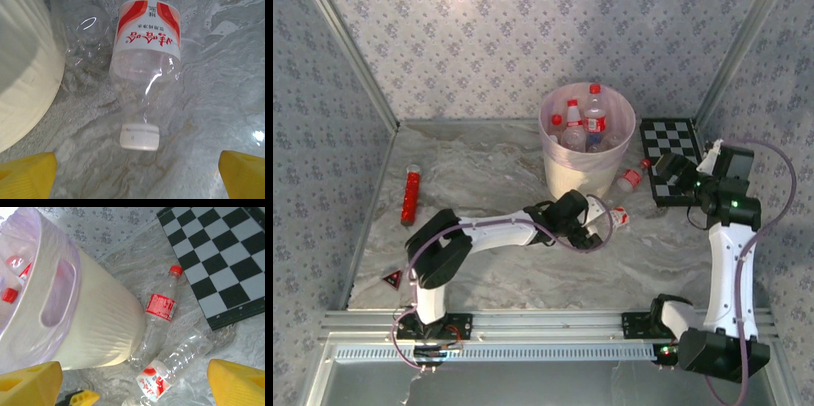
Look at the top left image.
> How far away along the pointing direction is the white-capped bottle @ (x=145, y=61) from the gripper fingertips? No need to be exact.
0.05 metres
